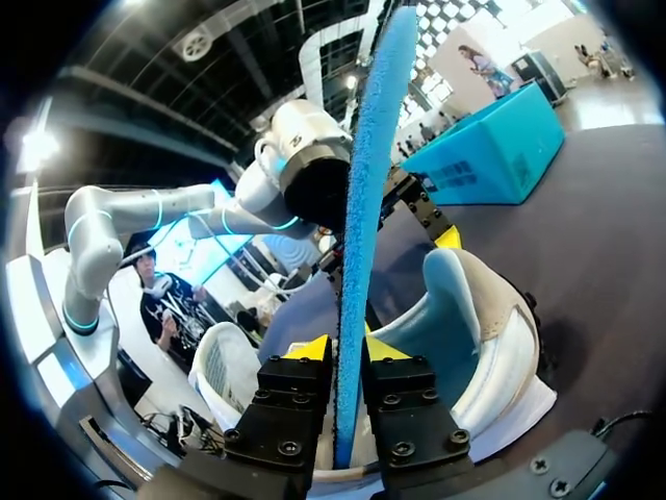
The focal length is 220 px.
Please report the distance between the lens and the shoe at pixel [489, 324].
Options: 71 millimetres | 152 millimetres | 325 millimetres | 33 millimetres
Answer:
71 millimetres
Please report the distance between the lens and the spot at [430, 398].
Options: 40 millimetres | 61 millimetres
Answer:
61 millimetres
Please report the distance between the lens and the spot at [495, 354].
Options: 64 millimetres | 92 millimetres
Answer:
64 millimetres
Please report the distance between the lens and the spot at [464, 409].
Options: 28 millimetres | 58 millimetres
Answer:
58 millimetres
